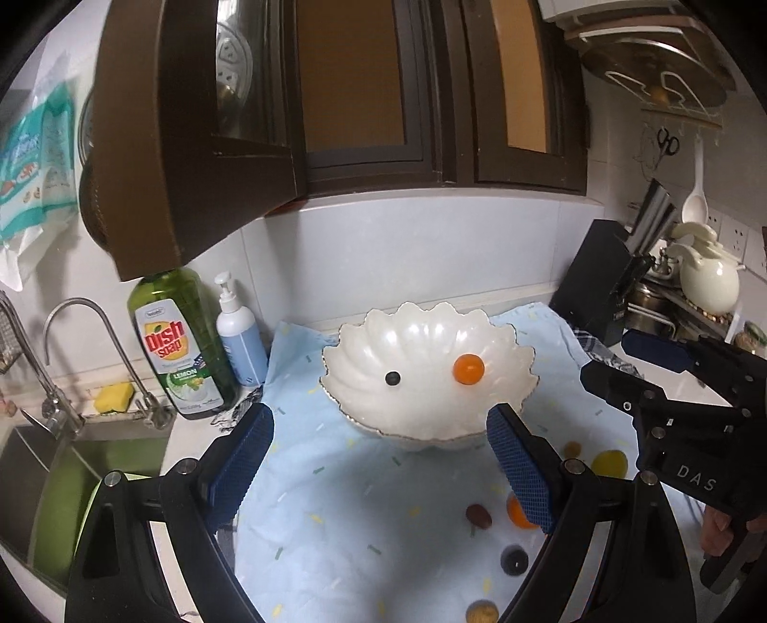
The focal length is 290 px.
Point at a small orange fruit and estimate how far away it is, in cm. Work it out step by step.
Position in the image: (469, 368)
Edge pixels: (465, 385), (471, 354)
Size in pixels = sqrt((471 - 465)^2 + (385 - 354)^2) = 32 px
Physical size ≈ 4.5 cm
Depth = focal length * physical size / size in pixels = 290 * 4.5 / 32 = 40.8 cm
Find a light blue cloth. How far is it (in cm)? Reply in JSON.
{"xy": [345, 503], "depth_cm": 26.9}
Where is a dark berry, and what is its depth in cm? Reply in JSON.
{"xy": [392, 377], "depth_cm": 41.8}
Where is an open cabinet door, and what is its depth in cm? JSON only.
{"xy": [192, 134], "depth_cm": 11.8}
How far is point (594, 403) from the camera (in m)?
0.339
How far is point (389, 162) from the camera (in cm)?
52.2
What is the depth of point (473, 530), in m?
0.230
